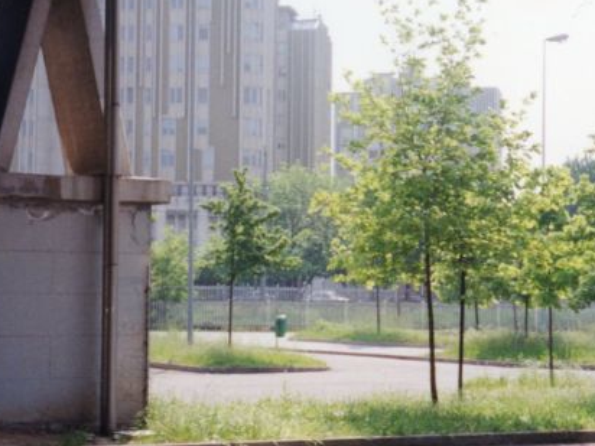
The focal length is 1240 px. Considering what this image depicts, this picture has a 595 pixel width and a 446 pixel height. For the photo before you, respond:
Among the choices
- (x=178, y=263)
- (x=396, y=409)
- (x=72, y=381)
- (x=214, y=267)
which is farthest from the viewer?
(x=178, y=263)

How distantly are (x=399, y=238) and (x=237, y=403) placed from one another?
12.2 ft

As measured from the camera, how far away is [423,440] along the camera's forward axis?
15.9 metres

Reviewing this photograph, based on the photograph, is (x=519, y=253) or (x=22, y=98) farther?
(x=519, y=253)

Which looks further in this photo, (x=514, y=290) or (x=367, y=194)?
(x=514, y=290)

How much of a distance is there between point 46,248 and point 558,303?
1703 centimetres

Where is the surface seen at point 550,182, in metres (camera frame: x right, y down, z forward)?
(4.23, -0.68, 20.83)

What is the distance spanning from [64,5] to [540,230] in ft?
56.9

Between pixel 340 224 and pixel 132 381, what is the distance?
5981 mm

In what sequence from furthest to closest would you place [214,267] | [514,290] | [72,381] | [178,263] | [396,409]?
1. [178,263]
2. [214,267]
3. [514,290]
4. [396,409]
5. [72,381]

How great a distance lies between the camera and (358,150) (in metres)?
19.7

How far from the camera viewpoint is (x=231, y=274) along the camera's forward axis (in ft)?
135

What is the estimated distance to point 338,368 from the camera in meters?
33.0

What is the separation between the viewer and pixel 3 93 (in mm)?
15462

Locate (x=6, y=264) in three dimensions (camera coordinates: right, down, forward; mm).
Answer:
(-3462, 499, 14657)

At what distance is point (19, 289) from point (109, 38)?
327 centimetres

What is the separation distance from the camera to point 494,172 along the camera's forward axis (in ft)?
63.8

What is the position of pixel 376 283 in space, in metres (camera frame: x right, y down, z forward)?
(1.26, 0.97, 19.91)

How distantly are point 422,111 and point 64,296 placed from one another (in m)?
6.96

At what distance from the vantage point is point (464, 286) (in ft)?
67.6

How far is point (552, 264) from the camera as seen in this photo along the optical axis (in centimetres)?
2575

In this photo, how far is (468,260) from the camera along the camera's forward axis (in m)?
19.5

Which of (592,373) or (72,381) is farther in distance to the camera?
(592,373)
